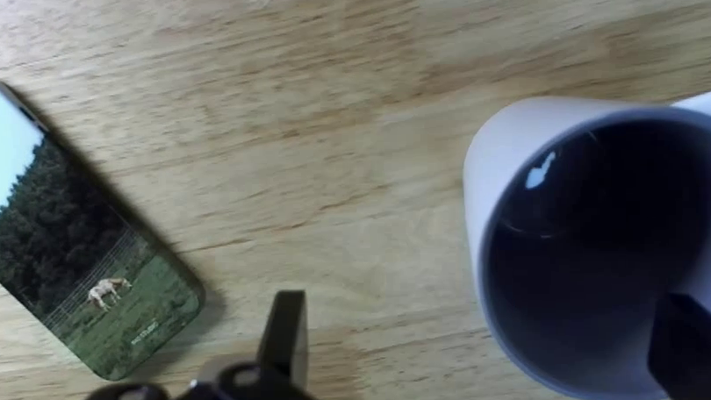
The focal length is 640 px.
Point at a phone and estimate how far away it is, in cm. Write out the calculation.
Pixel: (53, 237)
Edge pixels: (1, 285), (103, 176)
Apparent span = sqrt((103 - 1)^2 + (285 - 176)^2) = 149 px
Real span: about 7.6 cm
Distance = focal length * real span / apparent span = 640 * 7.6 / 149 = 32.6 cm
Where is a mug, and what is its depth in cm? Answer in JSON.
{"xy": [605, 228], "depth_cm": 28.0}
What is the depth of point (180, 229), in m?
0.31
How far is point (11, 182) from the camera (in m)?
0.30
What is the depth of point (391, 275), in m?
0.31
